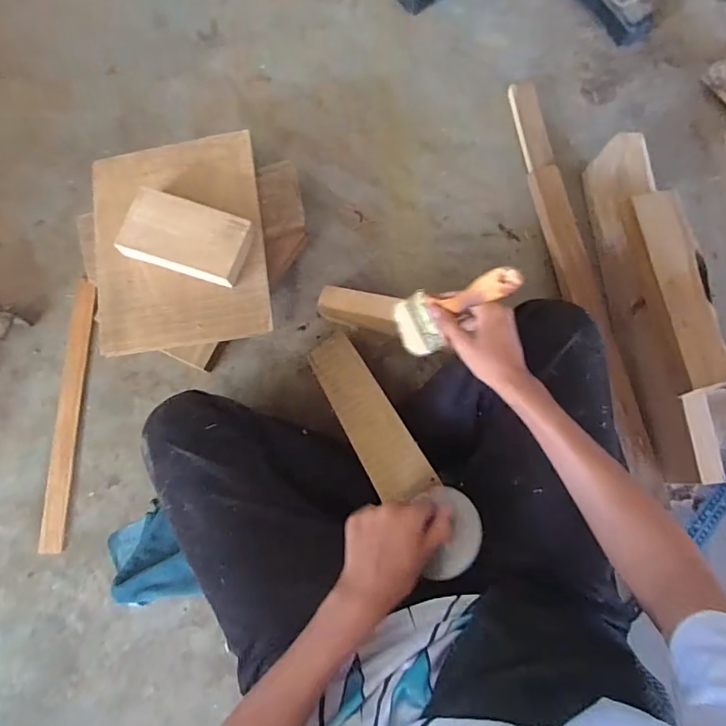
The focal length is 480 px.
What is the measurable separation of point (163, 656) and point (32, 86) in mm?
994

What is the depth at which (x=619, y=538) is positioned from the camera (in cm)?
43.6

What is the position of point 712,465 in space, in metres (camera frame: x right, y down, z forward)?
(0.462, 0.135, 0.639)

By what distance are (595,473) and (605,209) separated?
0.527 metres

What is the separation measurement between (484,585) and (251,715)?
24.0cm

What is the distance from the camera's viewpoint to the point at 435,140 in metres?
0.867

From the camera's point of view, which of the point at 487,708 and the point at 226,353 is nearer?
the point at 487,708

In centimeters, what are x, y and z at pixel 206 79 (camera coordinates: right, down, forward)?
(-29.1, -52.8, 89.4)

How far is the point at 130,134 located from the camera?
87.0 cm

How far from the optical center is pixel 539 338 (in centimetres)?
56.5

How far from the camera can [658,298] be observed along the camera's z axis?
2.173 feet

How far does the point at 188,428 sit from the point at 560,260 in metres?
0.612

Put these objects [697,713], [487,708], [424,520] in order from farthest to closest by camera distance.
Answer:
[424,520] → [487,708] → [697,713]

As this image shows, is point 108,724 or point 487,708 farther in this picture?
point 108,724

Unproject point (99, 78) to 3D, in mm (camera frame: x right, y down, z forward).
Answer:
(-484, -522, 882)

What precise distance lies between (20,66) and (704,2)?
1.273 meters

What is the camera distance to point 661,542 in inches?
16.28

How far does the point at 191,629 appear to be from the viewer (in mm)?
718

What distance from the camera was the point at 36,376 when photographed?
2.577 ft

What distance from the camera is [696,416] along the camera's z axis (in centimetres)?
65.1

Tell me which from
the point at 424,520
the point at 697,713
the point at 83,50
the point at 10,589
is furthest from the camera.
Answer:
the point at 83,50

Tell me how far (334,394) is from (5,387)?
558mm
